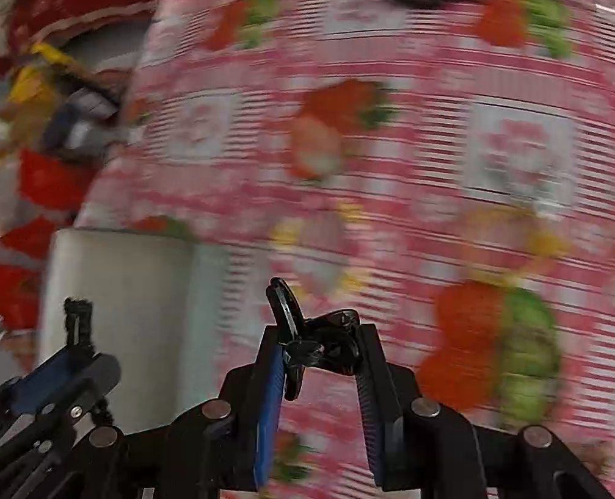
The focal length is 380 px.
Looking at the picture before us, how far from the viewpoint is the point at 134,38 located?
1.238 meters

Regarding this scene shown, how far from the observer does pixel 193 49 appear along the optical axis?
0.337 m

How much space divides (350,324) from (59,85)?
2.412ft

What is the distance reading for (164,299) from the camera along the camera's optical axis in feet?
0.909

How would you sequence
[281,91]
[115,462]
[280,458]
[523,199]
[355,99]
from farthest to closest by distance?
[281,91], [355,99], [280,458], [523,199], [115,462]

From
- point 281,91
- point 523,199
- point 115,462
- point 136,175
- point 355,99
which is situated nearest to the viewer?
point 115,462

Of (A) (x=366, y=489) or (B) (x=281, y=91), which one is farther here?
(B) (x=281, y=91)

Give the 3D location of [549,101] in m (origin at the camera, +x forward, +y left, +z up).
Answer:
(0.194, -0.158, 0.096)

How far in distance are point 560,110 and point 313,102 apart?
0.175 meters

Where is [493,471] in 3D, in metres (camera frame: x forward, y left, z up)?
(0.062, -0.039, -0.047)

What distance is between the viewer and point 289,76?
0.277m

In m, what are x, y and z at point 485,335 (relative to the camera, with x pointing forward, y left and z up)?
(0.190, -0.099, -0.048)

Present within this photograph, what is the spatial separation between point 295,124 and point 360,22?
0.344 ft

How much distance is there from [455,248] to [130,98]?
1.225ft

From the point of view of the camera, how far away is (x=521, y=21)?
0.208 meters

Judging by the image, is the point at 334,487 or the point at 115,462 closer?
the point at 115,462

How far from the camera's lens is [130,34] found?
4.136 feet

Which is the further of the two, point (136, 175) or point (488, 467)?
point (136, 175)

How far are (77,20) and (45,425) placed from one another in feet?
5.994

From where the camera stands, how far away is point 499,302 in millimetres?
190

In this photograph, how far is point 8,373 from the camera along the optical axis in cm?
128.7

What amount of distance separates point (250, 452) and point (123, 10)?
5.412 ft

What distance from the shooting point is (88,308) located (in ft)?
0.582
